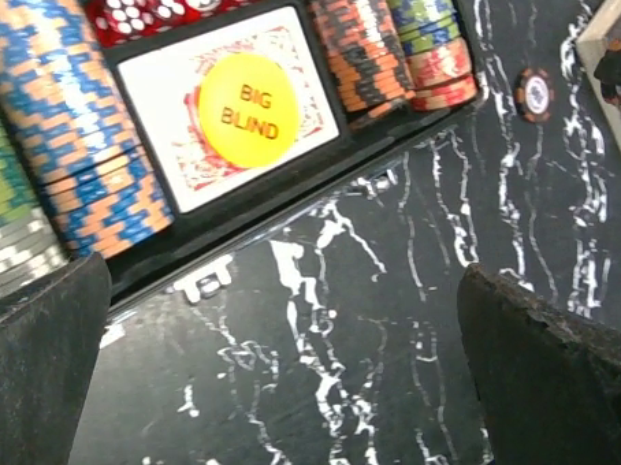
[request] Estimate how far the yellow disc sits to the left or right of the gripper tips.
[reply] 1.4 cm to the left
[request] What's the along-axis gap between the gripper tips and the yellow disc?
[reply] 10.9 cm
